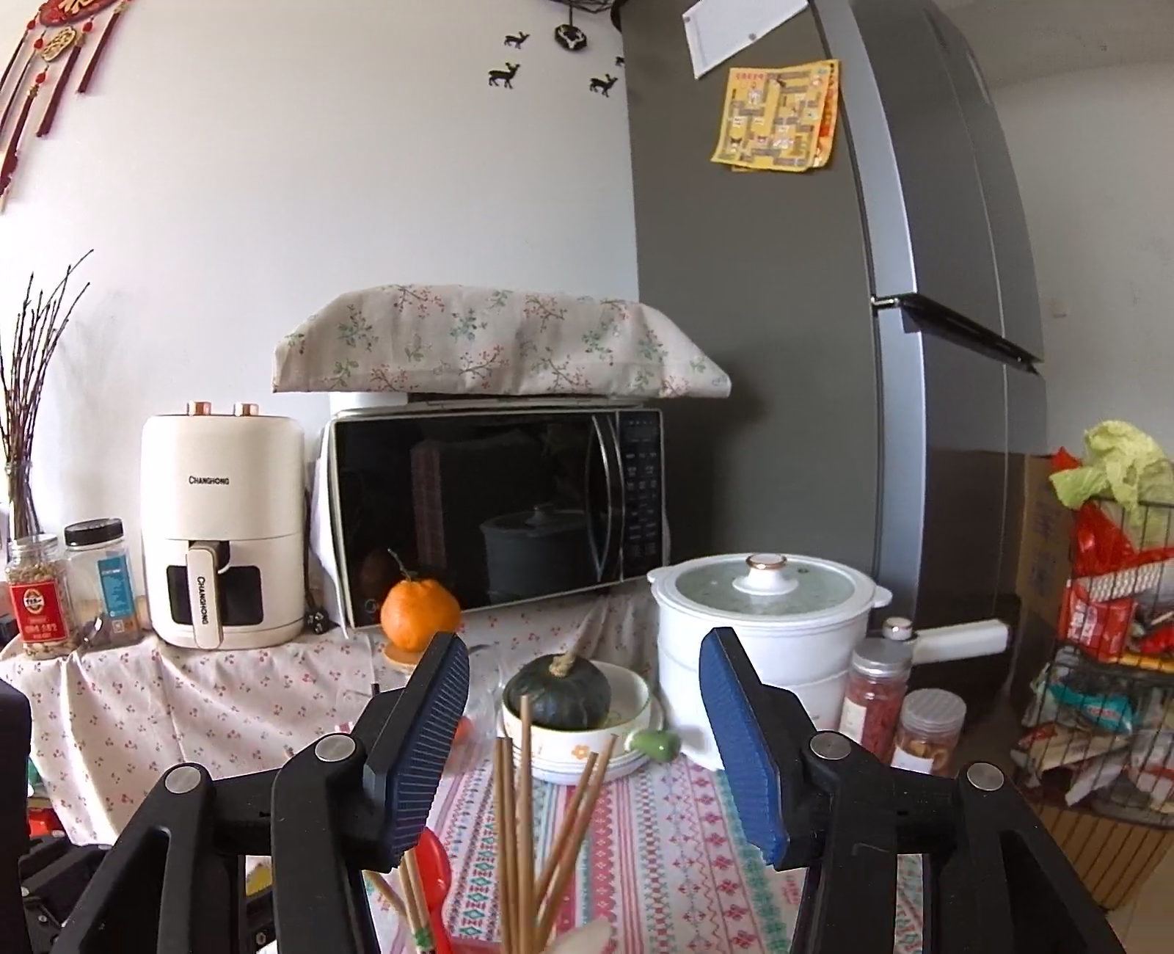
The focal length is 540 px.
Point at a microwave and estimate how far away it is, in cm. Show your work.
Location: (495, 498)
Edge pixels: (475, 399), (505, 605)
Size in the image = √((505 − 475)² + (605 − 399)²) = 208 px
Physical size ≈ 26.7 cm
Distance = focal length × physical size ÷ size in the image = 540 × 26.7 ÷ 208 = 69.3 cm
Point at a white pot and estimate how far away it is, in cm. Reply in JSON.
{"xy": [797, 614], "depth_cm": 45.6}
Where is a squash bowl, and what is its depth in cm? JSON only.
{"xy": [629, 713], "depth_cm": 51.6}
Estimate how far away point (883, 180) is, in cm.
57.8
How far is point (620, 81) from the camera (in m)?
1.070
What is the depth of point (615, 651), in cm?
81.9
